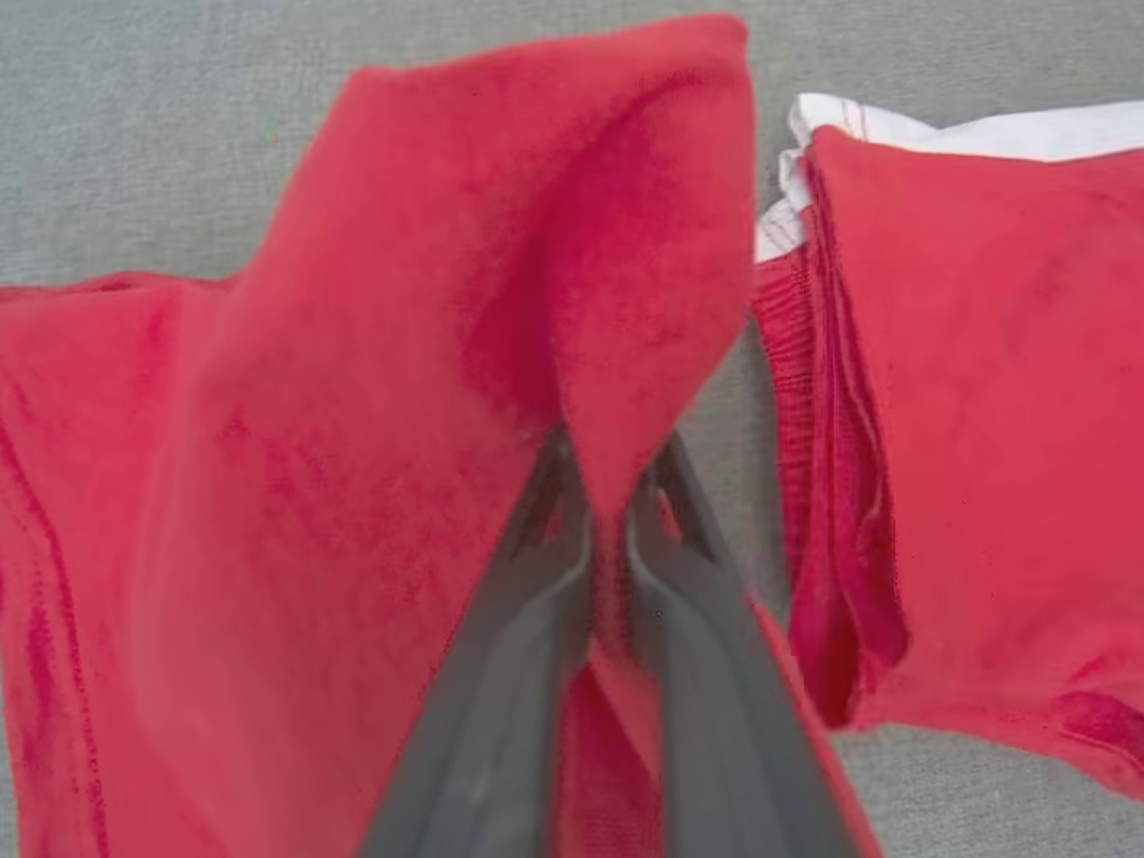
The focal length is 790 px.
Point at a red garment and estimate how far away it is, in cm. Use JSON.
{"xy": [1040, 323], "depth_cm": 18.0}
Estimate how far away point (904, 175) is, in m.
0.191
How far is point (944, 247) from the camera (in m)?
0.182
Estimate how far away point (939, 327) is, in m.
0.171
